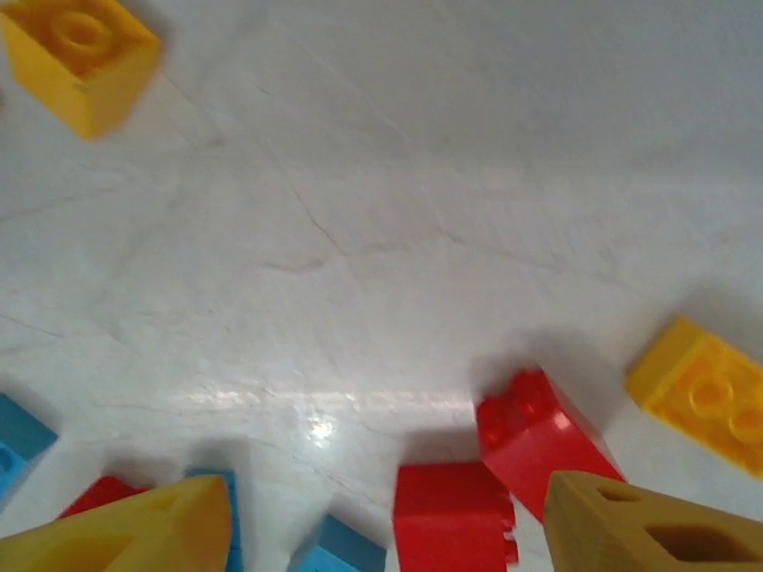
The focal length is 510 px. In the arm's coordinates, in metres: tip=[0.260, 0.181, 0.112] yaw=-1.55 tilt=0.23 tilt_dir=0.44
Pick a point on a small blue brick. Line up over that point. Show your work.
Small blue brick: at (338, 570)
Spot straight below the gripper: (410, 339)
Offset right in the picture ~ -0.027 m
Offset up in the picture ~ -0.092 m
Picture right, in the arm's axes = (cos(yaw), sin(yaw)) = (cos(-1.55), sin(-1.55)) = (0.021, -1.000)
Picture up, in the arm's axes = (-sin(yaw), cos(yaw)) = (1.000, 0.021)
Move = offset right * picture right + offset up * picture up = -0.027 * (0.021, -1.000) + (-0.092) * (1.000, 0.021) = (-0.093, 0.025) m
New position = tip + move = (0.260, 0.181) + (-0.093, 0.025) = (0.167, 0.206) m
Distance to move = sqrt((-0.093)**2 + 0.025**2) = 0.096 m
Lined up before moving (within 0.02 m)? 0.096 >= 0.02, so no
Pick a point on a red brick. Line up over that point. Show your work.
Red brick: at (451, 522)
Spot straight below the gripper: (410, 339)
Offset right in the picture ~ 0.016 m
Offset up in the picture ~ -0.057 m
Picture right, in the arm's axes = (cos(yaw), sin(yaw)) = (cos(-1.55), sin(-1.55)) = (0.021, -1.000)
Picture up, in the arm's axes = (-sin(yaw), cos(yaw)) = (1.000, 0.021)
Move = offset right * picture right + offset up * picture up = 0.016 * (0.021, -1.000) + (-0.057) * (1.000, 0.021) = (-0.057, -0.017) m
New position = tip + move = (0.260, 0.181) + (-0.057, -0.017) = (0.203, 0.164) m
Distance to move = sqrt((-0.057)**2 + (-0.017)**2) = 0.059 m
Lined up before moving (within 0.02 m)? 0.059 >= 0.02, so no
